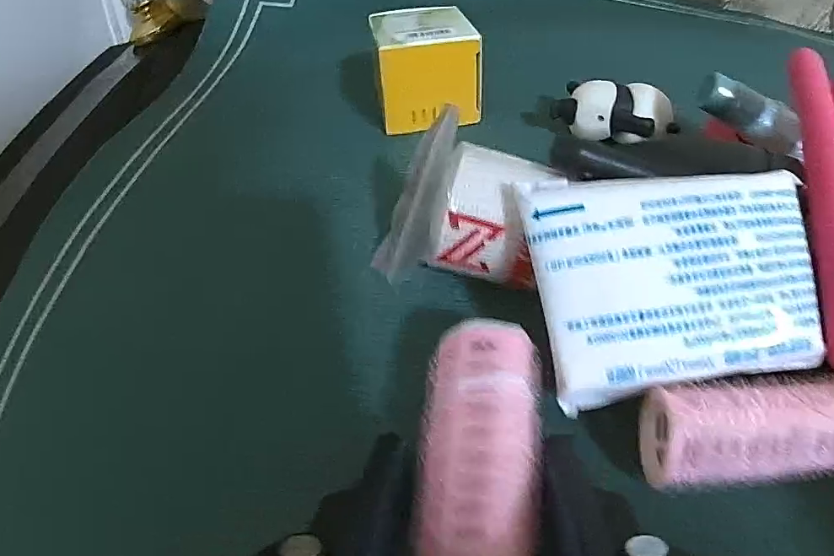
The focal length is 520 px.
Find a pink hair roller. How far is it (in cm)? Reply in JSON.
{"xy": [476, 474], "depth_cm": 10.3}
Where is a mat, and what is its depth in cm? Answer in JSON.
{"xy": [146, 314], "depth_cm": 16.1}
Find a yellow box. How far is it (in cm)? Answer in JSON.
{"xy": [428, 69], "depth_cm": 20.4}
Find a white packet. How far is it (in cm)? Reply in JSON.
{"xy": [668, 280], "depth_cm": 11.7}
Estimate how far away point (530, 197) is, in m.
0.13
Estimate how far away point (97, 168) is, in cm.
22.2
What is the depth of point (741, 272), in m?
0.12
